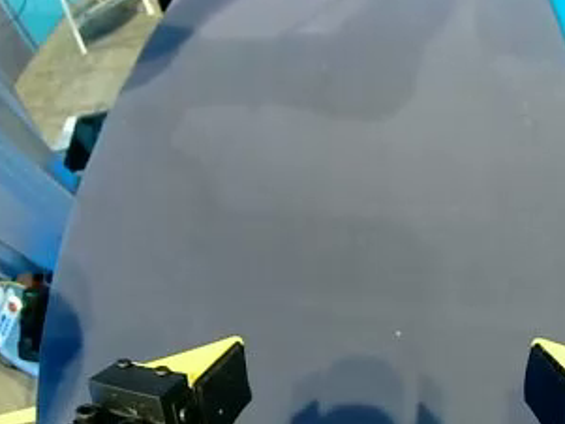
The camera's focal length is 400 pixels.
* **farthest of the point at (87, 143) and the point at (175, 312):** the point at (87, 143)
* **camera range to the point at (447, 325):** 0.322 m
* **the point at (428, 25) depth value:** 0.478 m
